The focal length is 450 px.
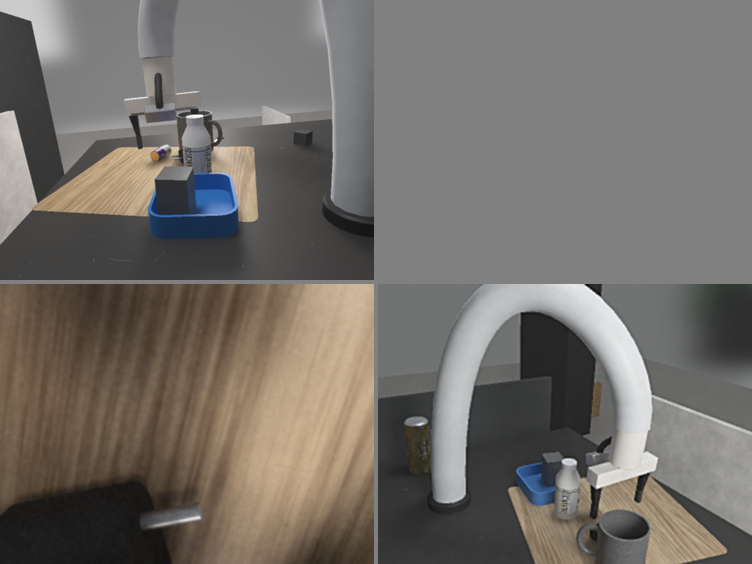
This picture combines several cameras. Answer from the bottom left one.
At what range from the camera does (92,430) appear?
12.8cm

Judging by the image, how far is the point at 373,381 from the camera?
0.364 feet

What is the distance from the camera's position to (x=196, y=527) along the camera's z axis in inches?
5.25

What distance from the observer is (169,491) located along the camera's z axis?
5.14 inches

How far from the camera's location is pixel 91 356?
12.0 cm

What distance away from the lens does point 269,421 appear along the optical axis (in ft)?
0.390

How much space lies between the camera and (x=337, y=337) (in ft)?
0.357
